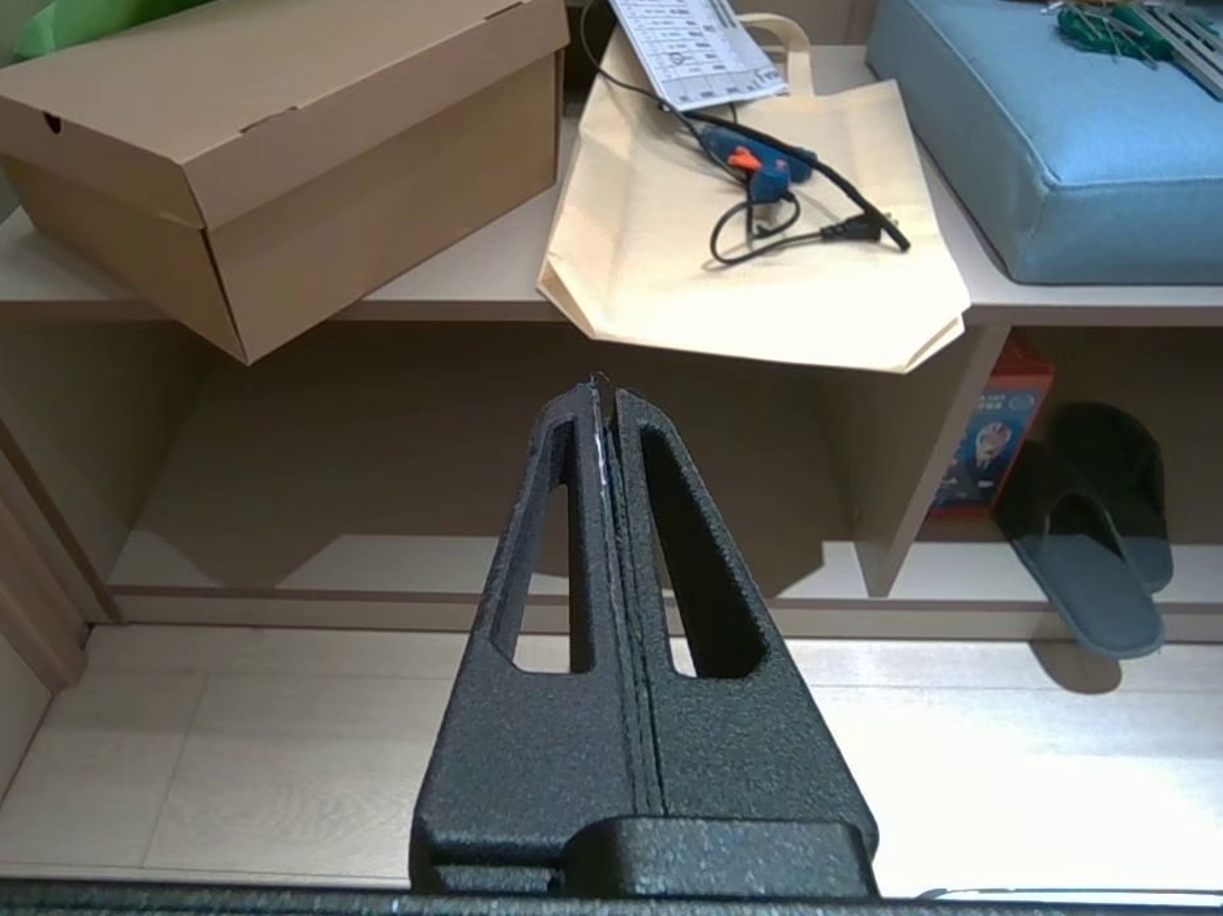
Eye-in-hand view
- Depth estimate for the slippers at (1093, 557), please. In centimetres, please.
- 85.6 cm
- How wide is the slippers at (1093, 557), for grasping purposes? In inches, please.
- 3.6 in
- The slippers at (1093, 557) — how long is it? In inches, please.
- 8.6 in
